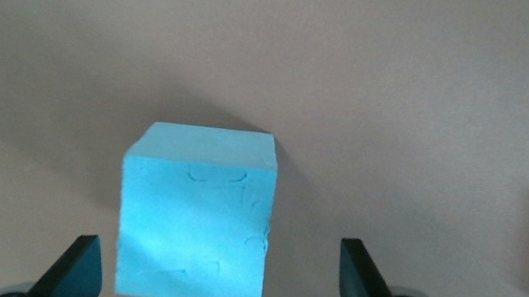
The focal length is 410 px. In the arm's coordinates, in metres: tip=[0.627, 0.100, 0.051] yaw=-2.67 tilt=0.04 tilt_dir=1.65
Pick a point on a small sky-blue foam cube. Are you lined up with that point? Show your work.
Small sky-blue foam cube: pixel (196, 216)
Where the gripper would land: (224, 247)
Error right in the image ~ -0.010 m
Error up in the image ~ 0.015 m
Image right, in the arm's axes = (cos(yaw), sin(yaw)) = (cos(-2.67), sin(-2.67)) = (-0.891, -0.454)
Image up, in the arm's axes = (-sin(yaw), cos(yaw)) = (0.454, -0.891)
Move = error right * image right + error up * image up = -0.010 * (-0.891, -0.454) + 0.015 * (0.454, -0.891) = (0.016, -0.009) m
Target = tip + move = (0.627, 0.100) + (0.016, -0.009) = (0.643, 0.091) m
Distance to move = sqrt(0.016**2 + (-0.009)**2) = 0.018 m
Lined up (within 0.02 m)? 0.018 < 0.02, so yes
